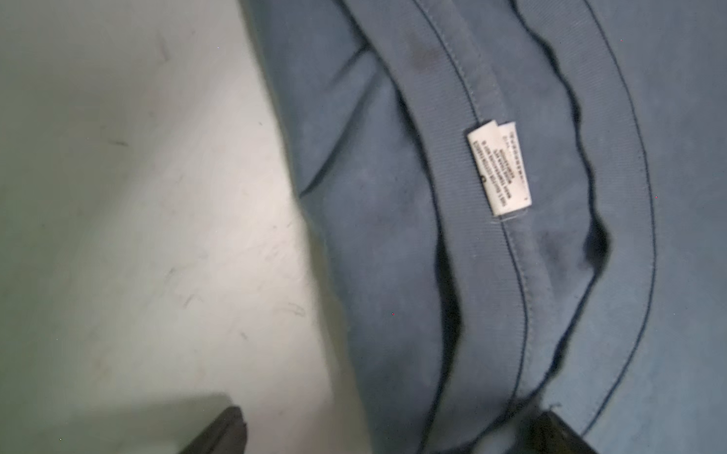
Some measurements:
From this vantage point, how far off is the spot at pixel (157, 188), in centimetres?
10 centimetres
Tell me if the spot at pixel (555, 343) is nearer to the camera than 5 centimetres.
no
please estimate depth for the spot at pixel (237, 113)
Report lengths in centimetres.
10 centimetres
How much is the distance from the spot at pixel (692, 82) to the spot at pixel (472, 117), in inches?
4 inches
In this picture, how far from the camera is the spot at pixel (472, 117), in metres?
0.10 metres
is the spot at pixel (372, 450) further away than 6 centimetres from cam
yes
